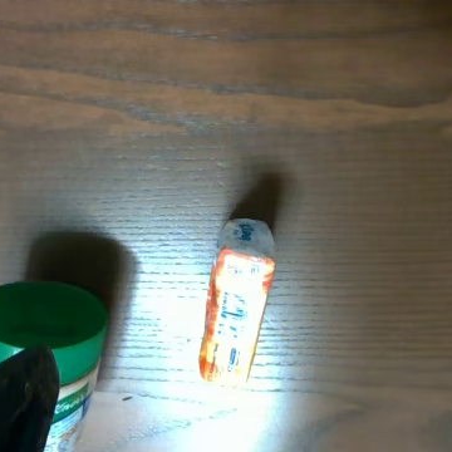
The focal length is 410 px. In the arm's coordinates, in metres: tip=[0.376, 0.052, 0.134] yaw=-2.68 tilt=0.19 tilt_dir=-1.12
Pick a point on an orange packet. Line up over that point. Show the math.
Orange packet: pixel (241, 276)
Where the gripper would land: (254, 251)
Offset right in the picture ~ -0.005 m
Offset up in the picture ~ -0.011 m
Picture right, in the arm's axes = (cos(yaw), sin(yaw)) = (cos(-2.68), sin(-2.68)) = (-0.895, -0.445)
Picture up, in the arm's axes = (-sin(yaw), cos(yaw)) = (0.445, -0.895)
Move = offset right * picture right + offset up * picture up = -0.005 * (-0.895, -0.445) + (-0.011) * (0.445, -0.895) = (0.000, 0.012) m
New position = tip + move = (0.376, 0.052) + (0.000, 0.012) = (0.376, 0.064) m
Length of the move = sqrt(0.000**2 + 0.012**2) = 0.012 m
Lined up before moving (within 0.02 m)? 0.012 < 0.02, so yes
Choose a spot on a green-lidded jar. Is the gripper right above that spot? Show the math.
Green-lidded jar: pixel (26, 314)
Where the gripper would land: (254, 251)
Offset right in the picture ~ -0.116 m
Offset up in the picture ~ -0.038 m
Picture right, in the arm's axes = (cos(yaw), sin(yaw)) = (cos(-2.68), sin(-2.68)) = (-0.895, -0.445)
Picture up, in the arm's axes = (-sin(yaw), cos(yaw)) = (0.445, -0.895)
Move = offset right * picture right + offset up * picture up = -0.116 * (-0.895, -0.445) + (-0.038) * (0.445, -0.895) = (0.087, 0.086) m
New position = tip + move = (0.376, 0.052) + (0.087, 0.086) = (0.463, 0.138) m
Length of the move = sqrt(0.087**2 + 0.086**2) = 0.122 m
Lined up (within 0.02 m)? 0.122 >= 0.02, so no
